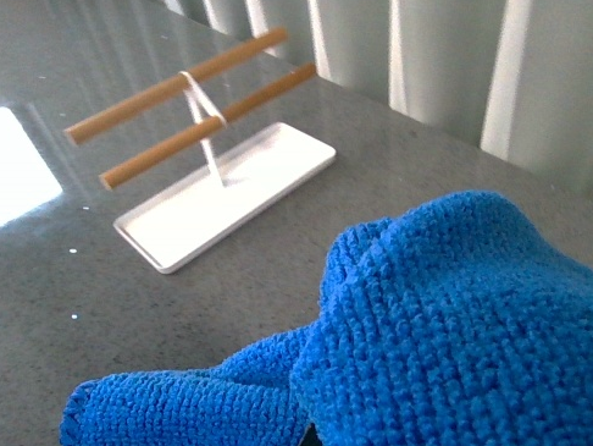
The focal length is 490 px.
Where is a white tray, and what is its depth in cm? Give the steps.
Location: (193, 213)
Edges: (137, 250), (316, 140)
Size in the image = √((316 − 137)² + (250 − 140)²) = 210 px
Actual size ≈ 25.7 cm
Depth = focal length × actual size / size in the image = 490 × 25.7 / 210 = 60.0 cm
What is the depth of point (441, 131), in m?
0.615
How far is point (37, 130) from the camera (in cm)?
72.7
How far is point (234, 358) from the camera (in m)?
0.123
